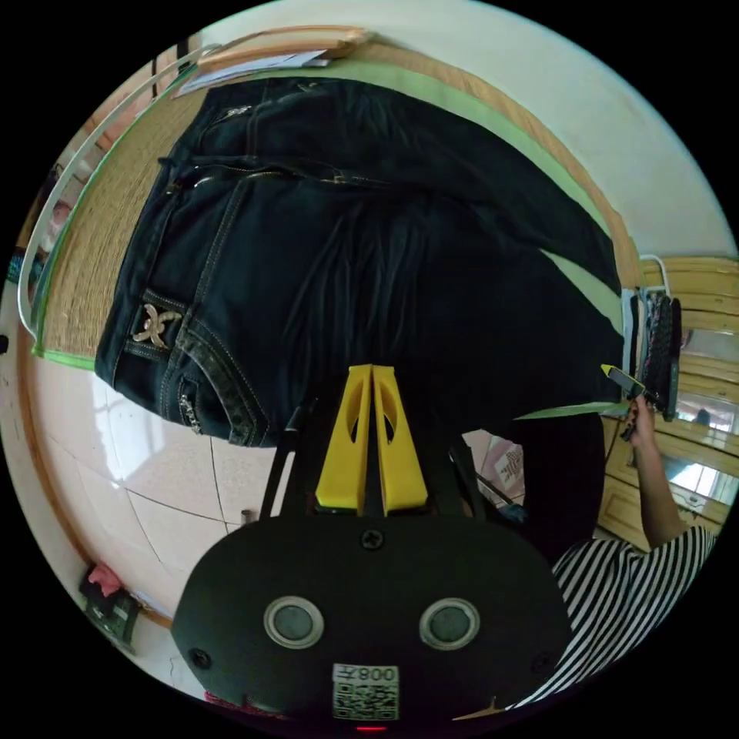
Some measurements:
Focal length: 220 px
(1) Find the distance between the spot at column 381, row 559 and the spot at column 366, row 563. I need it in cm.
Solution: About 0.4 centimeters.
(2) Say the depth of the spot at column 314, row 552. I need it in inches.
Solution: About 1.7 inches.
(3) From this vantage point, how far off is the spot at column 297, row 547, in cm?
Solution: About 4.3 centimeters.
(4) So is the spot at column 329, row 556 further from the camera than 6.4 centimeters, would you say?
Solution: Nope.
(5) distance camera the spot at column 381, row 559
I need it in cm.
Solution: About 4.2 centimeters.
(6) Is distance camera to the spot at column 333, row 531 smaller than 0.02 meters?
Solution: Nope.
